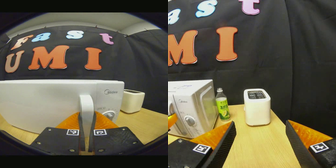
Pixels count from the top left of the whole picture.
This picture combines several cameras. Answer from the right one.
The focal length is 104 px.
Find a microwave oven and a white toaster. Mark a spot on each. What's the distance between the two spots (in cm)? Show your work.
Microwave oven: pixel (181, 103), depth: about 26.9 cm
White toaster: pixel (257, 107), depth: about 44.7 cm
Offset across the image: about 25.9 cm
Depth offset = 44.7 - 26.9 = 17.8 cm
Distance = sqrt(offset across the image^2 + depth offset^2) = sqrt(25.9^2 + 17.8^2) = 31.4 cm
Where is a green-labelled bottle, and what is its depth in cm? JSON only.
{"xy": [222, 105], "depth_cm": 50.1}
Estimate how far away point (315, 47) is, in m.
0.659
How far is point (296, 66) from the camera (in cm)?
84.9
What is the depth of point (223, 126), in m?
0.127
